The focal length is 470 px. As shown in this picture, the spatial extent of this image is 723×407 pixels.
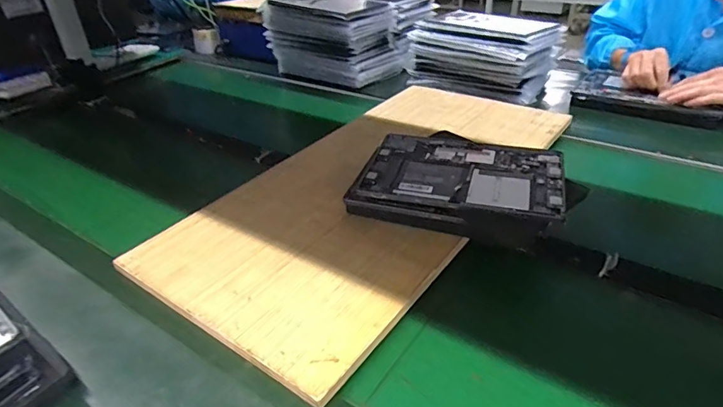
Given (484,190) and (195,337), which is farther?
(484,190)

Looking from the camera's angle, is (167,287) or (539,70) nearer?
(167,287)

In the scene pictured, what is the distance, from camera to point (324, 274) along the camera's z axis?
546 millimetres

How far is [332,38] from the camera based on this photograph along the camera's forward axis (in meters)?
1.026

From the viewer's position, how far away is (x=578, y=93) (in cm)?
95.4

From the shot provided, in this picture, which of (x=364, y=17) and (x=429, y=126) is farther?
(x=364, y=17)

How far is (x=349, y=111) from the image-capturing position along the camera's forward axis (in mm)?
1170

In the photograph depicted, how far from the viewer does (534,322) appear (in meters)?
0.576

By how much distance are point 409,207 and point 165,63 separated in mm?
1125

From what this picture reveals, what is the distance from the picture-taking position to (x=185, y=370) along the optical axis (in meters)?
0.463

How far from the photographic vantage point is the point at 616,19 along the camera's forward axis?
3.622 ft

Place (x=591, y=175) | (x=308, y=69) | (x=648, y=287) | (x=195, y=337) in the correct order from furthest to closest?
(x=308, y=69) → (x=591, y=175) → (x=648, y=287) → (x=195, y=337)

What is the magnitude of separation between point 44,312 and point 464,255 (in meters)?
0.521

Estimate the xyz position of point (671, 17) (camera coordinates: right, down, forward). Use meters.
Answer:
(0.660, -0.395, 1.020)

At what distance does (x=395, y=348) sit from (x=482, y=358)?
88 mm

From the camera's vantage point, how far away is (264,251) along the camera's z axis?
23.04 inches

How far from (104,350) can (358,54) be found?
0.784m

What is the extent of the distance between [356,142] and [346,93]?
0.345 meters

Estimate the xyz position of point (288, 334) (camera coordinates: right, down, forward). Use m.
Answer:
(-0.075, 0.133, 0.473)

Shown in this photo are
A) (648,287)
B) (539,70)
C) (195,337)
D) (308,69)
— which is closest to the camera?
(195,337)

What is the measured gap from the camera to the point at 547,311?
573mm

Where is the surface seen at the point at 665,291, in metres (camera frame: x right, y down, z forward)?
(0.347, 0.101, 0.538)

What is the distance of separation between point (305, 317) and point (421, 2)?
93.1 centimetres
